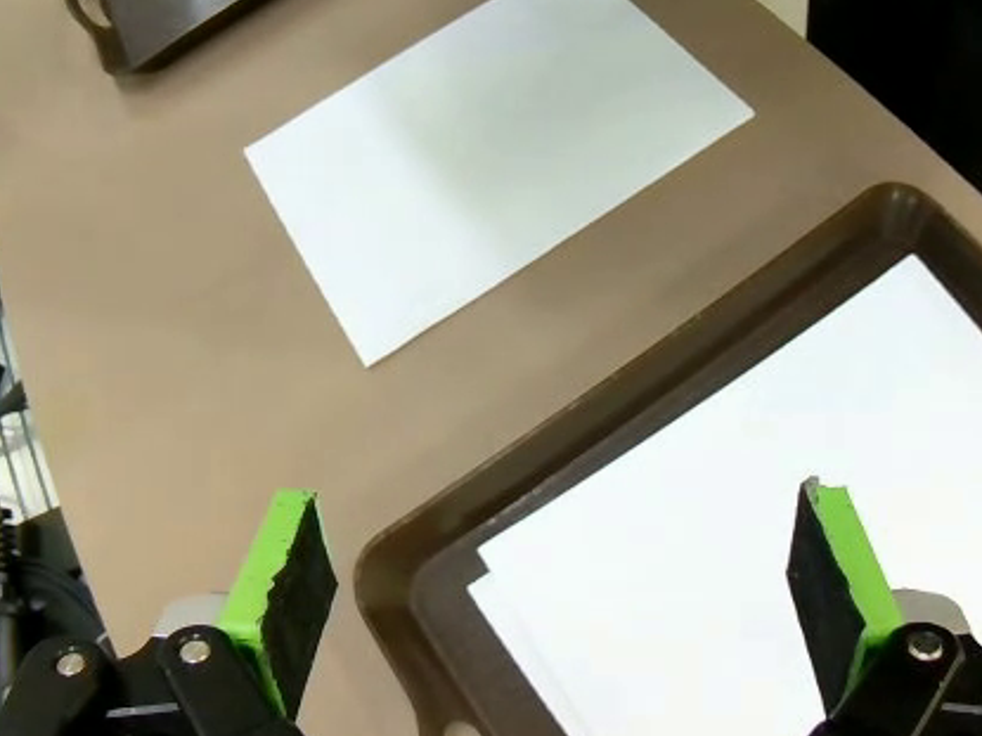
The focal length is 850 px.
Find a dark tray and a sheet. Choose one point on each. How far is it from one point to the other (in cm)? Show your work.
Dark tray: at (460, 678), depth ≈ 39.8 cm
Sheet: at (422, 185), depth ≈ 55.6 cm
Gap in the image plane ≈ 26.4 cm
Depth gap = 55.6 − 39.8 = 15.8 cm
Distance = √(gap in the image plane² + depth gap²) = √(26.4² + 15.8²) = 30.8 cm
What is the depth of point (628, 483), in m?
0.437
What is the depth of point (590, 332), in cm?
49.0
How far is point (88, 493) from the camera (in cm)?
48.1
